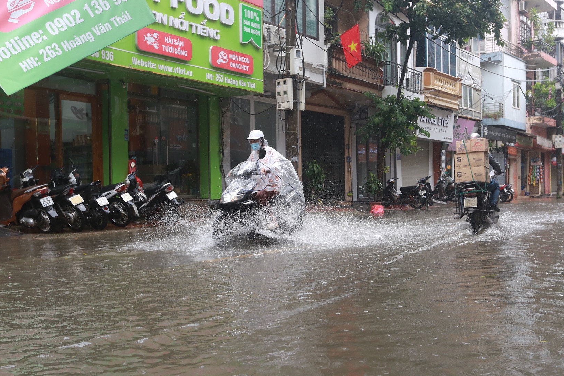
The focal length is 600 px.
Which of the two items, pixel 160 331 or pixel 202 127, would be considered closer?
pixel 160 331

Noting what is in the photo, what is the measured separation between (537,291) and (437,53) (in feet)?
81.1

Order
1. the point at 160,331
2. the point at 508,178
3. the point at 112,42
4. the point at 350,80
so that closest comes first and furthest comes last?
the point at 160,331, the point at 112,42, the point at 350,80, the point at 508,178

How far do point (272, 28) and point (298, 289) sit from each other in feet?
42.9

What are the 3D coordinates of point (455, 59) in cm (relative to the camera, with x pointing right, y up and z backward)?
(880, 654, -3049)

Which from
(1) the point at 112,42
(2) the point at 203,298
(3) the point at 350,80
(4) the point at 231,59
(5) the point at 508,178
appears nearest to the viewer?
(2) the point at 203,298

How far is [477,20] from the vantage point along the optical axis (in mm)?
20871

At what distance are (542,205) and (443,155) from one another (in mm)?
7462

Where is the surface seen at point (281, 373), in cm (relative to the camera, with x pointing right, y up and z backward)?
(0, -93, -301)

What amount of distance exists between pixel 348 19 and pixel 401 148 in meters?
5.17

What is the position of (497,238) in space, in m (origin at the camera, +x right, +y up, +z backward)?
(3.51, -0.83, -9.76)

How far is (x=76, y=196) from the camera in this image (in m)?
11.4

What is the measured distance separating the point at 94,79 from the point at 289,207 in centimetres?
729

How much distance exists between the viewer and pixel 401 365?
310 centimetres

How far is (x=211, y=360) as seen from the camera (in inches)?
130

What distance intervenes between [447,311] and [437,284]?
1136 millimetres

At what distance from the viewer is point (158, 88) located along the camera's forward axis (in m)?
15.9

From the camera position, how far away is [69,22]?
11460 mm

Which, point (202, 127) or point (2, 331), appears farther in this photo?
point (202, 127)

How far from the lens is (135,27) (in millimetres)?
12130

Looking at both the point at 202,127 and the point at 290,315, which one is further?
the point at 202,127

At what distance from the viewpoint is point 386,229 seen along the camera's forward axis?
39.4 feet

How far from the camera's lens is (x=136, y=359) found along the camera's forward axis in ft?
11.0
